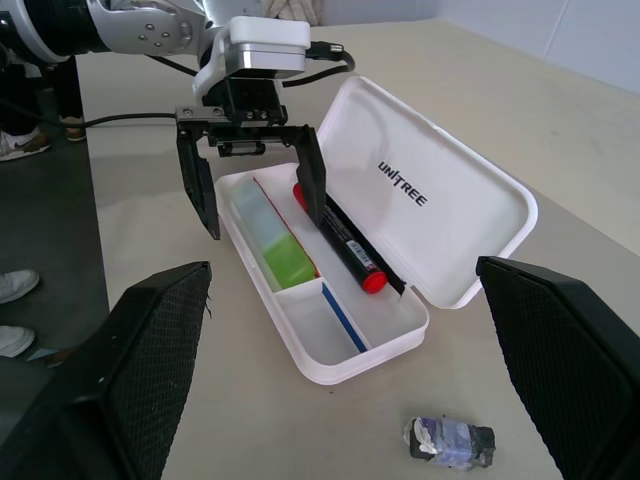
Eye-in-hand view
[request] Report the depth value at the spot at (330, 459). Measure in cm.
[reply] Its depth is about 19.7 cm.
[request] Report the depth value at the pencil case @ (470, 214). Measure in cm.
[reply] Its depth is about 23.8 cm.
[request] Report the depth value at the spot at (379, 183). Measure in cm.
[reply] Its depth is about 29.3 cm.
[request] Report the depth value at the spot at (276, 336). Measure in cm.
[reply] Its depth is about 24.9 cm.
